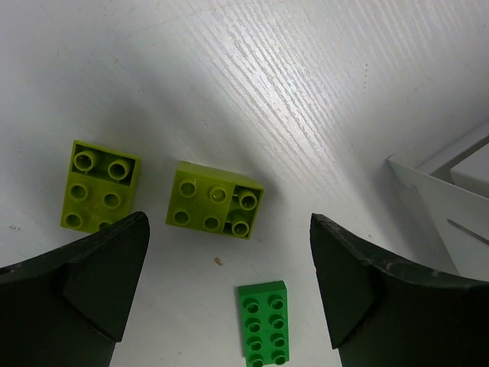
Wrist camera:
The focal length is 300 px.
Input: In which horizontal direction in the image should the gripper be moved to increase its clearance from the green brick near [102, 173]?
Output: right
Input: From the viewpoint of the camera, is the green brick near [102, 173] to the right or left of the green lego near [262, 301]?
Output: left
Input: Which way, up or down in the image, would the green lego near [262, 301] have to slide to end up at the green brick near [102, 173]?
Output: up
